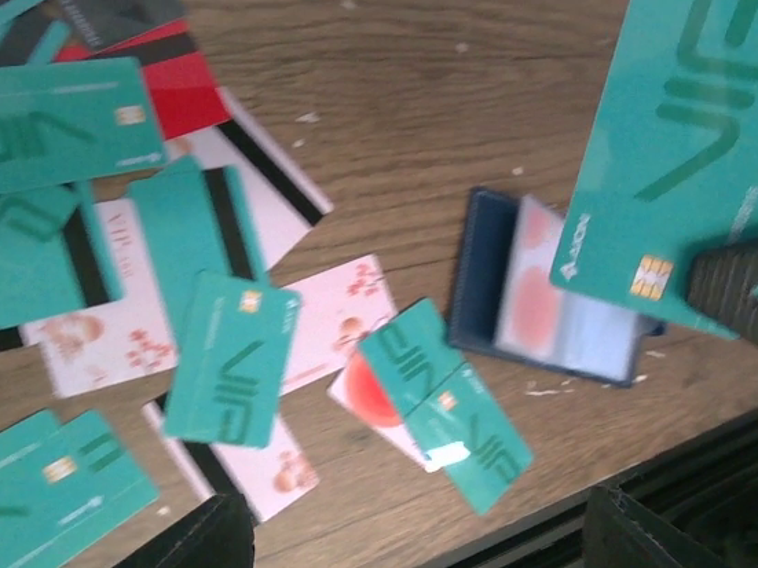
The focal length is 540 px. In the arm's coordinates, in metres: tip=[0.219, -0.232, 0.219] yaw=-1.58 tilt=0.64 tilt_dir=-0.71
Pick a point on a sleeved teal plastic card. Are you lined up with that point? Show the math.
Sleeved teal plastic card: at (41, 261)
Going straight down, the gripper lands at: (248, 411)
Error right in the picture ≈ -0.093 m
Error up in the picture ≈ 0.074 m
Picture right, in the arm's axes = (cos(yaw), sin(yaw)) = (cos(-1.58), sin(-1.58)) = (-0.009, -1.000)
Picture up, in the arm's axes = (-sin(yaw), cos(yaw)) = (1.000, -0.009)
Move = error right * picture right + error up * picture up = -0.093 * (-0.009, -1.000) + 0.074 * (1.000, -0.009) = (0.075, 0.092) m
Target = tip + move = (0.219, -0.232) + (0.075, 0.092) = (0.294, -0.140) m
Distance to move = sqrt(0.075^2 + 0.092^2) = 0.119 m
Lined up (within 0.02 m)? 0.119 >= 0.02, so no
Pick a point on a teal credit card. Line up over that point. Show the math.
Teal credit card: at (720, 124)
Going straight down, the gripper lands at: (248, 411)
Error right in the picture ≈ 0.079 m
Error up in the picture ≈ 0.084 m
Picture right, in the arm's axes = (cos(yaw), sin(yaw)) = (cos(-1.58), sin(-1.58)) = (-0.009, -1.000)
Picture up, in the arm's axes = (-sin(yaw), cos(yaw)) = (1.000, -0.009)
Move = error right * picture right + error up * picture up = 0.079 * (-0.009, -1.000) + 0.084 * (1.000, -0.009) = (0.083, -0.080) m
Target = tip + move = (0.219, -0.232) + (0.083, -0.080) = (0.302, -0.312) m
Distance to move = sqrt(0.083^2 + (-0.080)^2) = 0.115 m
Lined up before moving (within 0.02 m)? 0.115 >= 0.02, so no
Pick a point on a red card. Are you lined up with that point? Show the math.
Red card: at (182, 85)
Going straight down, the gripper lands at: (248, 411)
Error right in the picture ≈ -0.034 m
Error up in the picture ≈ 0.168 m
Picture right, in the arm's axes = (cos(yaw), sin(yaw)) = (cos(-1.58), sin(-1.58)) = (-0.009, -1.000)
Picture up, in the arm's axes = (-sin(yaw), cos(yaw)) = (1.000, -0.009)
Move = error right * picture right + error up * picture up = -0.034 * (-0.009, -1.000) + 0.168 * (1.000, -0.009) = (0.168, 0.032) m
Target = tip + move = (0.219, -0.232) + (0.168, 0.032) = (0.387, -0.200) m
Distance to move = sqrt(0.168^2 + 0.032^2) = 0.171 m
Lined up (within 0.02 m)? 0.171 >= 0.02, so no
